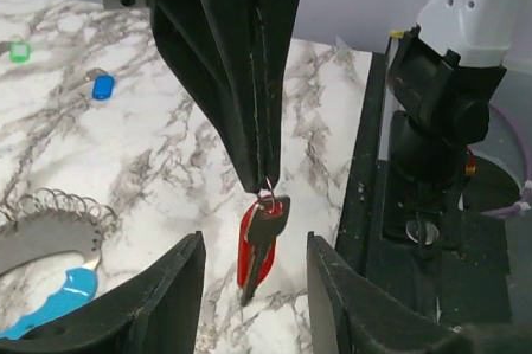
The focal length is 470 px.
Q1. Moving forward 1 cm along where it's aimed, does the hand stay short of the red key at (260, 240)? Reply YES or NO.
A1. YES

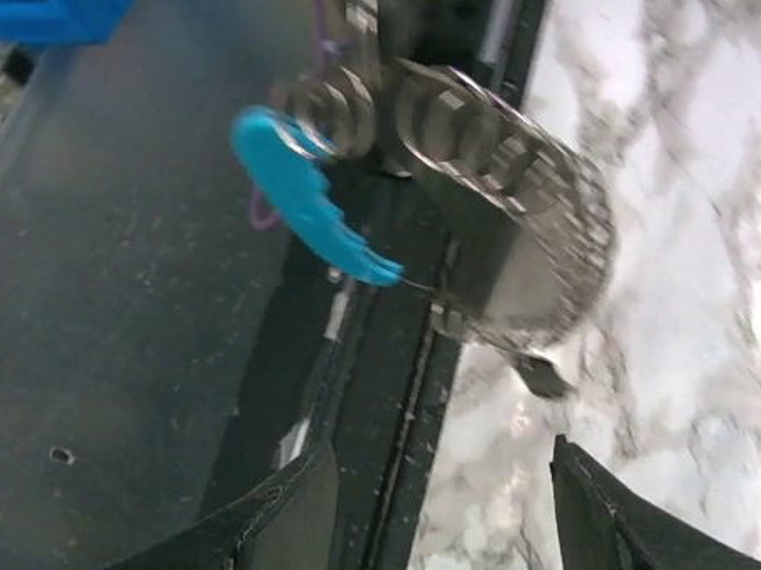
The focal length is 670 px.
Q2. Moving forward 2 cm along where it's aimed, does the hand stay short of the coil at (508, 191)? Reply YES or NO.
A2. YES

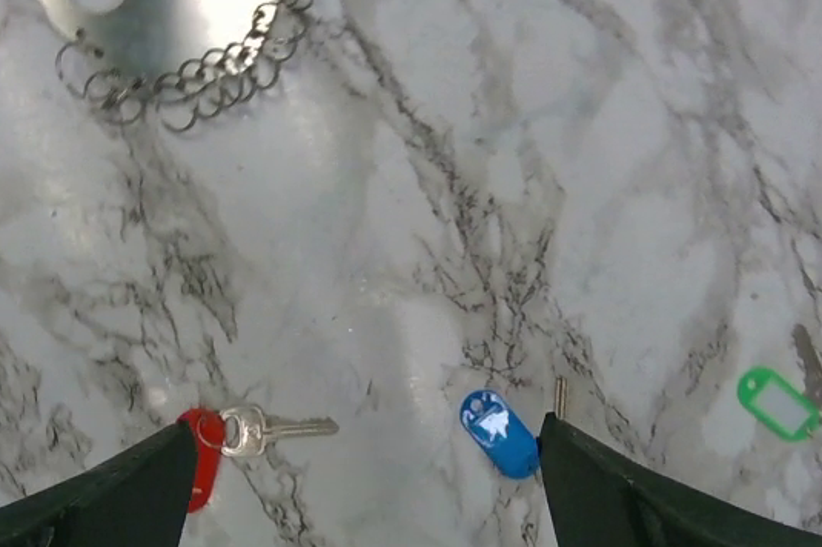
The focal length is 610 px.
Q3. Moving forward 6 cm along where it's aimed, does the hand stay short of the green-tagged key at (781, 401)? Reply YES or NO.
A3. YES

